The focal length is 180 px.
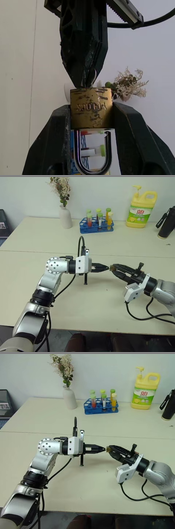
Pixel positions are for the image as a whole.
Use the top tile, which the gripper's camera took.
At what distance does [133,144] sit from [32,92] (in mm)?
329

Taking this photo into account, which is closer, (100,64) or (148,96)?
(100,64)

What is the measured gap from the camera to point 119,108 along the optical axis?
9.0cm

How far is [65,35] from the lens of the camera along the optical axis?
0.11 meters

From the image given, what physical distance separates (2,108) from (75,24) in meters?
0.21

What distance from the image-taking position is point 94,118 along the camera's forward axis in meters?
0.10

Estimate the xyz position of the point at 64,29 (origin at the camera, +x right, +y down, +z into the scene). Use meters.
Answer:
(-0.015, -0.038, 0.114)

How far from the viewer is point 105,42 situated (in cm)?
11.9

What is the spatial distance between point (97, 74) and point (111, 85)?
0.58 meters

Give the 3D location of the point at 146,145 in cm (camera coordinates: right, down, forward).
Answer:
(2.1, 2.1, 6.5)

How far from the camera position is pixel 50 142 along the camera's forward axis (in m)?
0.07

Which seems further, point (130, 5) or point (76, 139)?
point (130, 5)

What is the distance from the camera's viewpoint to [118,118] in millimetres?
91

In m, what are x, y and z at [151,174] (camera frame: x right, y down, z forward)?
(0.022, 0.030, 0.061)

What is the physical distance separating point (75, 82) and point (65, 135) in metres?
0.05

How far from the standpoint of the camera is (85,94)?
0.10 m

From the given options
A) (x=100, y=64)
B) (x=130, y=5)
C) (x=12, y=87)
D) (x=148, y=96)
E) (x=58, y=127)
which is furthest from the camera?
(x=148, y=96)

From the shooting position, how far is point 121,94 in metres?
0.68

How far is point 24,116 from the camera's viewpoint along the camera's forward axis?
0.32m

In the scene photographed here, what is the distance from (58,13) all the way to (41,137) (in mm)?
123

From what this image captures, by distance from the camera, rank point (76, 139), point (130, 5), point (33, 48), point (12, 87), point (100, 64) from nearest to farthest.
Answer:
point (76, 139) → point (100, 64) → point (130, 5) → point (12, 87) → point (33, 48)

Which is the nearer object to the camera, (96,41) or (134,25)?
(96,41)

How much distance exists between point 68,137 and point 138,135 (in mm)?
28
